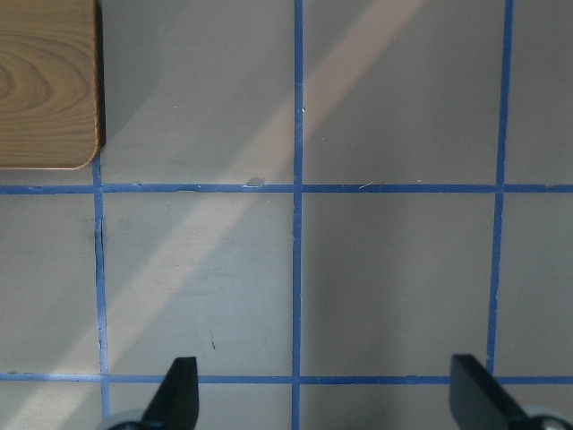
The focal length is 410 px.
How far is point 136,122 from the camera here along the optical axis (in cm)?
49.2

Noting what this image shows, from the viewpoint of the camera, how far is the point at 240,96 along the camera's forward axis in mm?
488

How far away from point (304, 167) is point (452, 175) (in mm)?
176

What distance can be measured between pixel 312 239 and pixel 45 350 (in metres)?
0.362

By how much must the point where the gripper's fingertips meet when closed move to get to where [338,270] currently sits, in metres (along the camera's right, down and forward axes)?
(0.047, 0.010, 0.345)

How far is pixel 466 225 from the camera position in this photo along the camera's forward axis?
1.636 feet

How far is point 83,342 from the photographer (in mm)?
516

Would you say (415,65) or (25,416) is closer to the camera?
(415,65)

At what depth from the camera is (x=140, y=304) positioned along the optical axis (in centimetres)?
51.1

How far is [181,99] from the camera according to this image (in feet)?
1.605

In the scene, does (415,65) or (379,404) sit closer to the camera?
(415,65)

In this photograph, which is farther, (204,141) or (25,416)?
(25,416)

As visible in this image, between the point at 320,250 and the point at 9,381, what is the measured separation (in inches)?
16.82

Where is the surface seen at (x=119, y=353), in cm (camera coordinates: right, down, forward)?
(-21.4, 17.4, 51.7)

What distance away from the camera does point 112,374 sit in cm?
52.0

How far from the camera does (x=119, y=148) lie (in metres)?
0.495

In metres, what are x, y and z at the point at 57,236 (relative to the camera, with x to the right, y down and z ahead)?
(-0.284, 0.027, 0.505)

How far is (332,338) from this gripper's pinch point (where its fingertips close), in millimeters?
367

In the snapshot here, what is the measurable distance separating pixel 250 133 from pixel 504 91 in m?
0.303

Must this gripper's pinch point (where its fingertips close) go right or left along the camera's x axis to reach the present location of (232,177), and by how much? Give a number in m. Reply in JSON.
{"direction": "left", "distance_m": 0.082}

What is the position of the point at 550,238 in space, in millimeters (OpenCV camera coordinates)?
(314, 30, 499)

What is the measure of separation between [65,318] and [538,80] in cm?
63.8

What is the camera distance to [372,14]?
0.478 metres

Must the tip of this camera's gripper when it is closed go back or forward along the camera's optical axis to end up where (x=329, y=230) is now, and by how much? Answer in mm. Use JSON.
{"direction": "forward", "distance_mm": 340}

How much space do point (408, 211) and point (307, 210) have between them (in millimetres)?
122
